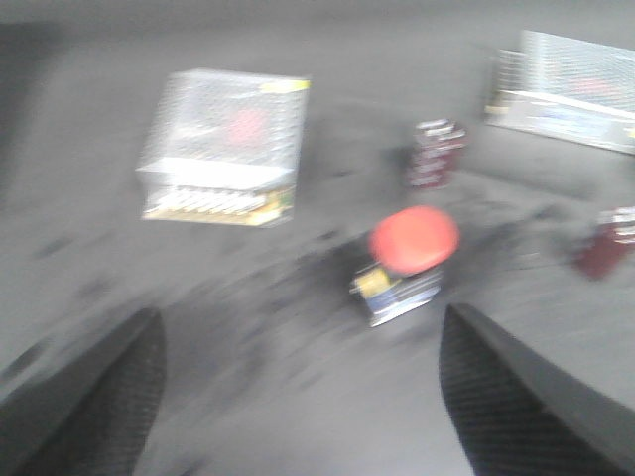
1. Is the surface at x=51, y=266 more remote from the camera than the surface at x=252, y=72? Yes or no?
no
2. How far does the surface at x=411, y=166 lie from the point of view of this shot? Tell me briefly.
Looks like 413 mm.
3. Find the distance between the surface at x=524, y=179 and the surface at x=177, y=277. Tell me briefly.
roughly 287 mm
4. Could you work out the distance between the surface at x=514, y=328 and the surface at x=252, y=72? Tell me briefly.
The distance is about 325 mm.
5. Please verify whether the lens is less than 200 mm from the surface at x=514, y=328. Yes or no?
no
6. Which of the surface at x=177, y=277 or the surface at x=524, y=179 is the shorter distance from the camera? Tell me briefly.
Looks like the surface at x=177, y=277.
